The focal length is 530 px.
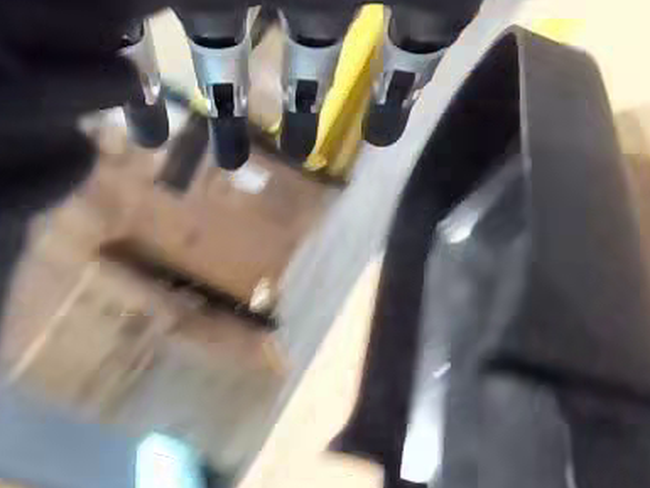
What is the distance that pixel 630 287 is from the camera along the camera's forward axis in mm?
143

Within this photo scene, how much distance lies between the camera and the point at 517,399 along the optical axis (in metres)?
0.144

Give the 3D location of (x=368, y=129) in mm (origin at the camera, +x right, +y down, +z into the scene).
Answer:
(15, -39, 181)

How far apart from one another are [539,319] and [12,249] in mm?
113

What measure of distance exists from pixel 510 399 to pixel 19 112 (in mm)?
133

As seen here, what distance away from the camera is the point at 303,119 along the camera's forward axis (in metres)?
0.193

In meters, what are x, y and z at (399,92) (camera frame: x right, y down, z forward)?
(0.022, -0.045, 0.160)

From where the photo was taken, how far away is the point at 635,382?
0.412 ft

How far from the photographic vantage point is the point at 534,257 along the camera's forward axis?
137 mm

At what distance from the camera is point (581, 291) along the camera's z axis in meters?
0.135

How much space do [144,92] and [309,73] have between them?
5.6 cm

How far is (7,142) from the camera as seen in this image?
0.079m

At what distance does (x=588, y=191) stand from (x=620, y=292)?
33mm

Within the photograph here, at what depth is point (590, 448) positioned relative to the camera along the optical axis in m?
0.116

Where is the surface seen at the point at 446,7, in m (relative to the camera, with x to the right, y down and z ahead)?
(0.024, -0.047, 0.106)

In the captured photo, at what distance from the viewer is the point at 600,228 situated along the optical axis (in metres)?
0.152
